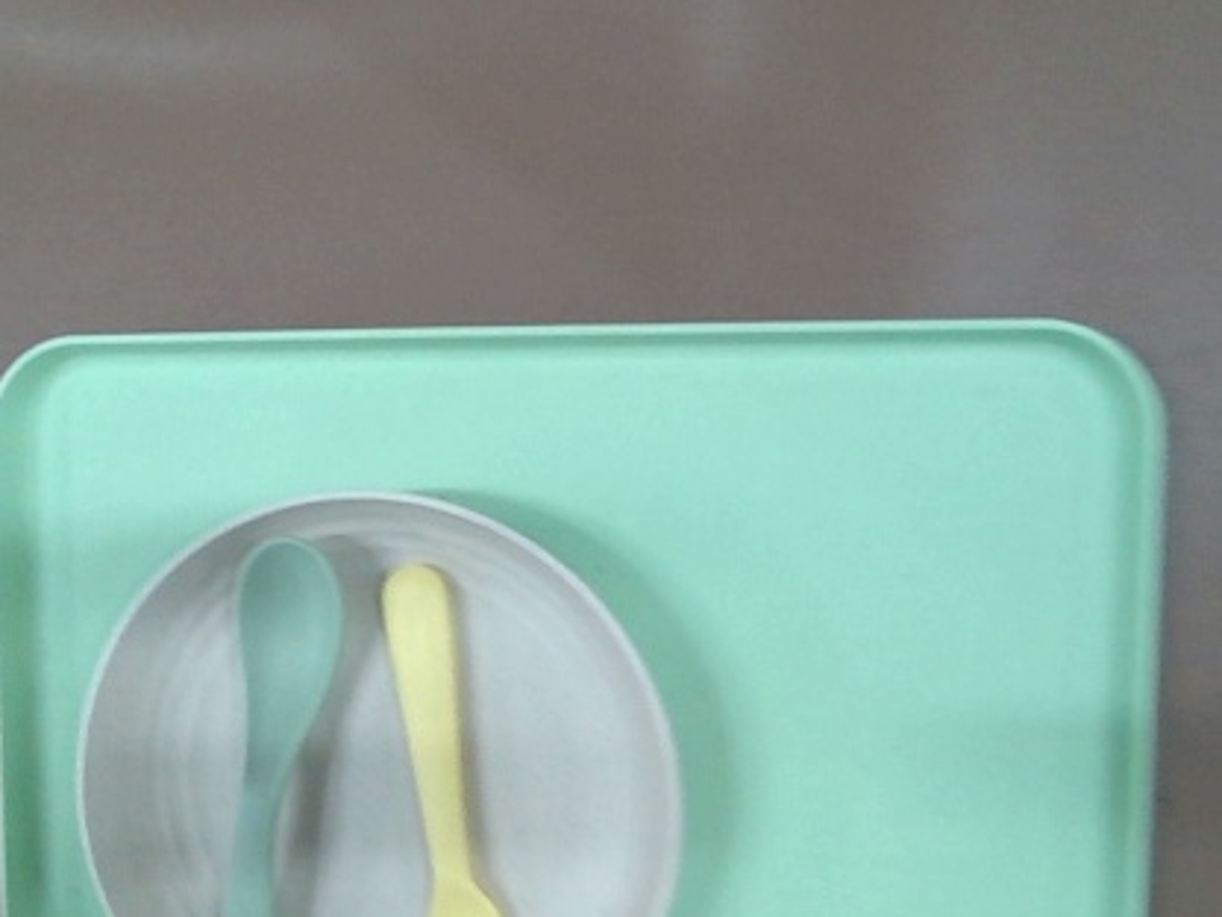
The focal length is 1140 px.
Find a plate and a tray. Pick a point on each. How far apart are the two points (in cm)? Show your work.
Plate: pixel (574, 777), depth ≈ 36.7 cm
Tray: pixel (868, 542), depth ≈ 35.3 cm
Offset in the image plane ≈ 11.8 cm
Depth offset = 36.7 − 35.3 = 1.4 cm
Total distance = √(offset in the image plane² + depth offset²) = √(11.8² + 1.4²) = 11.9 cm
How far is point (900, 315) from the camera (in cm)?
35.0
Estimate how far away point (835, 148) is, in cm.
35.0
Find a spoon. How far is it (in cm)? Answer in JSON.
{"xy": [286, 580], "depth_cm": 35.6}
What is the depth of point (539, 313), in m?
0.367
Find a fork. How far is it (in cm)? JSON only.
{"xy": [418, 601], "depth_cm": 36.2}
